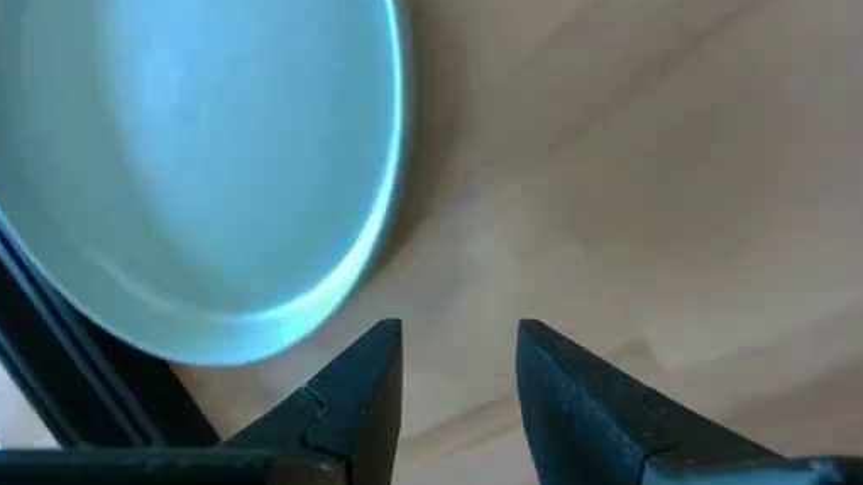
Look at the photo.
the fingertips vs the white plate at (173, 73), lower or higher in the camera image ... lower
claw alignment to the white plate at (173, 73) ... 8.8 centimetres to the left and 4.9 centimetres up
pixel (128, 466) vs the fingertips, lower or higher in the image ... lower
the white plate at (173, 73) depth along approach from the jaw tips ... 8.6 centimetres
